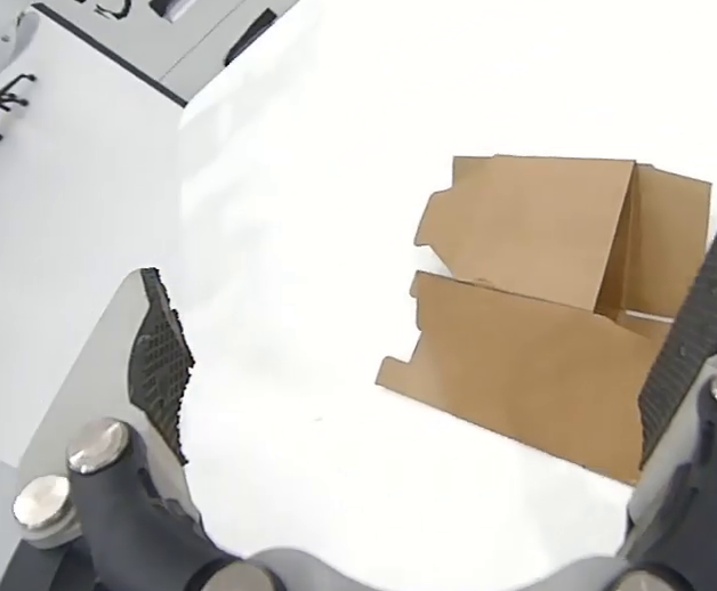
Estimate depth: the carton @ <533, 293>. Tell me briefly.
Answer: Around 256 millimeters.
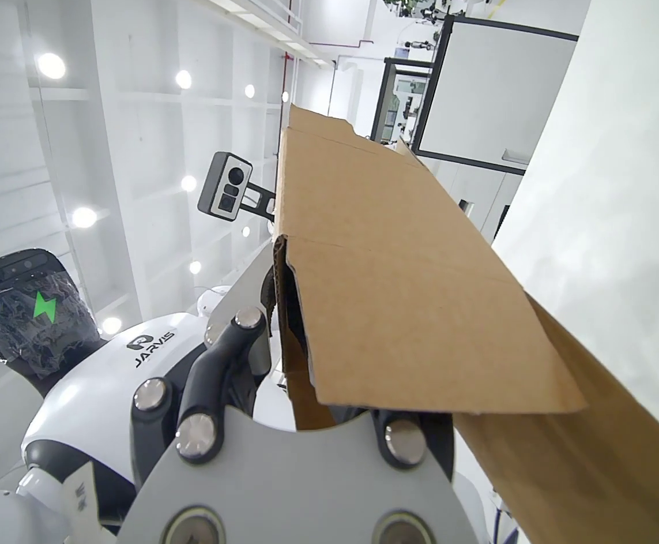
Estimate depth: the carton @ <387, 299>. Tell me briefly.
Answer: Around 84 millimeters.
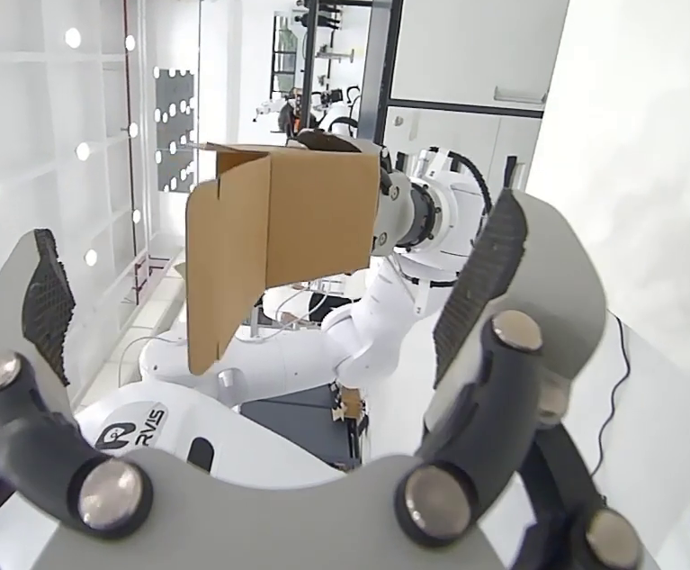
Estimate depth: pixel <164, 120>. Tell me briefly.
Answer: Around 6762 millimeters.
